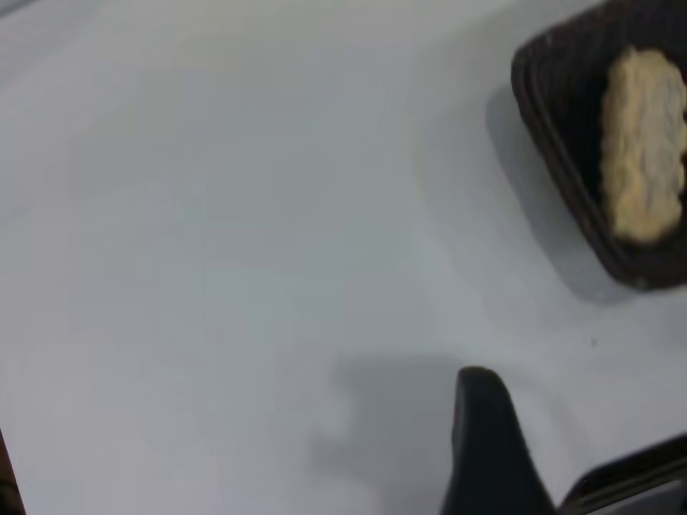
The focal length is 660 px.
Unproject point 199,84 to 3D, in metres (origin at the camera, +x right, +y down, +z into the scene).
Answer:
(-0.136, -0.163, 0.592)

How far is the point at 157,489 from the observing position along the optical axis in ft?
1.799

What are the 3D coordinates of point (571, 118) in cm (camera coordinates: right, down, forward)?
(17.2, -11.5, 51.7)

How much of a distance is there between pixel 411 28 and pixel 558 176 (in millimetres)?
208

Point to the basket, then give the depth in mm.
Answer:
(547, 119), 448 mm

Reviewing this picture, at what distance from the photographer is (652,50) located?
0.505 meters

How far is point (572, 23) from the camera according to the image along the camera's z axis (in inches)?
17.89

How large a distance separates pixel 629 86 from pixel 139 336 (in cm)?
43.5

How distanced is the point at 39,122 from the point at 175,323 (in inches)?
9.03

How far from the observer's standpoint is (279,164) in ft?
1.880

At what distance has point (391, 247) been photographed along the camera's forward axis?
1.804 feet

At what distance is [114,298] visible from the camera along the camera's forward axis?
22.70 inches

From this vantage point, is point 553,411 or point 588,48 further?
point 553,411

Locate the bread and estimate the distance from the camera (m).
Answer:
(643, 145), 0.466 m

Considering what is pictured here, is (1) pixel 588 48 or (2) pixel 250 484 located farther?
(2) pixel 250 484

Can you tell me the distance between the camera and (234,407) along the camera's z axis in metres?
0.549

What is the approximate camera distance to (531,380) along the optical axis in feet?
1.706

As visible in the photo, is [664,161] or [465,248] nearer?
[664,161]

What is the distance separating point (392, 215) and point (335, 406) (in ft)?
0.544
